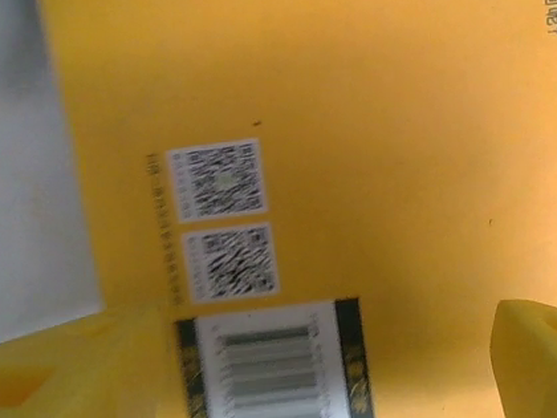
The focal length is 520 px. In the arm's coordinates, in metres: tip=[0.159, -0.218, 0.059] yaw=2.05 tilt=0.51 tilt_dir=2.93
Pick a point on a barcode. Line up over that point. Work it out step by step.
Barcode: at (280, 374)
Going straight down, the gripper lands at: (316, 311)
Offset right in the image ≈ -0.007 m
Offset up in the image ≈ -0.013 m
Image right, in the arm's axes = (cos(yaw), sin(yaw)) = (cos(2.05), sin(2.05)) = (-0.461, 0.887)
Image up, in the arm's axes = (-sin(yaw), cos(yaw)) = (-0.887, -0.461)
Move = offset right · image right + offset up · image up = -0.007 · (-0.461, 0.887) + (-0.013) · (-0.887, -0.461) = (0.015, 0.000) m
Target = tip + move = (0.159, -0.218) + (0.015, 0.000) = (0.174, -0.218) m
Distance to move = √(0.015² + 0.000²) = 0.015 m
Lined up to begin with (within 0.02 m)? 0.015 < 0.02, so yes
